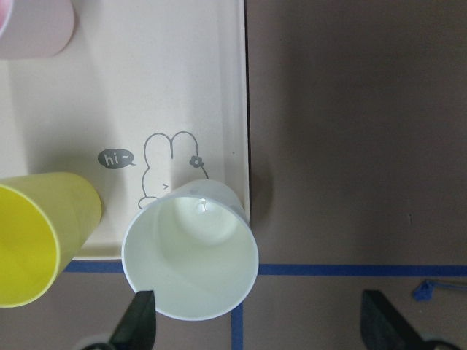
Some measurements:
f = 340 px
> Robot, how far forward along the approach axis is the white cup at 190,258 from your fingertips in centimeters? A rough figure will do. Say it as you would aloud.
Nine centimetres.
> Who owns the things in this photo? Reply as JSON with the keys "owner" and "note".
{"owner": null, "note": "The photo can't show who owns these things, so I can't tell."}
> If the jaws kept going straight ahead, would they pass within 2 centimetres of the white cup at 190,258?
Nope.
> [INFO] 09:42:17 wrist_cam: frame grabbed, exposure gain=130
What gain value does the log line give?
The gain is 130.
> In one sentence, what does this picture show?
A white cup and a yellow cup lie on or beside a white tray with a bunny drawing on it, with part of a pink cup at the top left and dark gripper fingers at the bottom, over a grey-brown surface with blue lines.
